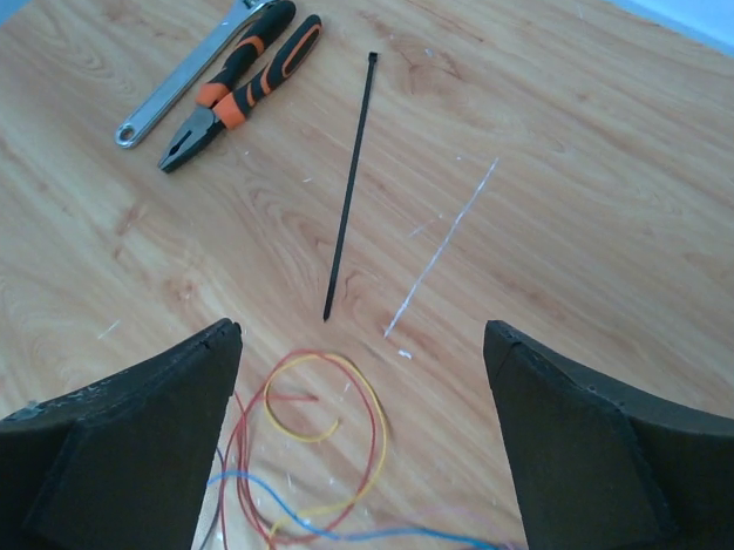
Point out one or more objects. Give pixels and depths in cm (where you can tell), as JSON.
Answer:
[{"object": "zip tie", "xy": [349, 185]}, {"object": "white scratch", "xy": [440, 250], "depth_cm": 34.5}, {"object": "wires", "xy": [308, 426]}, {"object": "grey wrench", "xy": [185, 86], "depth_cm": 42.5}]

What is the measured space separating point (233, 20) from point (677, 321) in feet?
1.508

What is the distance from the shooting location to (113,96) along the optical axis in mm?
443

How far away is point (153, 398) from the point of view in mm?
91

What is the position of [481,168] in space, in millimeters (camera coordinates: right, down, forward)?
(91, -85, 362)

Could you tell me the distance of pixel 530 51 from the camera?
0.391 m

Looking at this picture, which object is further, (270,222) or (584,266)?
(270,222)

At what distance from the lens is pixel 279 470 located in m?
0.311

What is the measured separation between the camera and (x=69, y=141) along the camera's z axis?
432mm

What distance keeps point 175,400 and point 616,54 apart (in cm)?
43.0

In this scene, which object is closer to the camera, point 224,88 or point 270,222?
point 270,222

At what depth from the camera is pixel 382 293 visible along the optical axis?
0.341 metres

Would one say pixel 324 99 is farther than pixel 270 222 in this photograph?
Yes

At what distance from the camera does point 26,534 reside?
6.2cm

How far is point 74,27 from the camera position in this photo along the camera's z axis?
48.2 centimetres

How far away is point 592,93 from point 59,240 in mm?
473

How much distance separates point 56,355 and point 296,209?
0.225 m

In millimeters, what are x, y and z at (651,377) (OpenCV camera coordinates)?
(186, 67, 298)
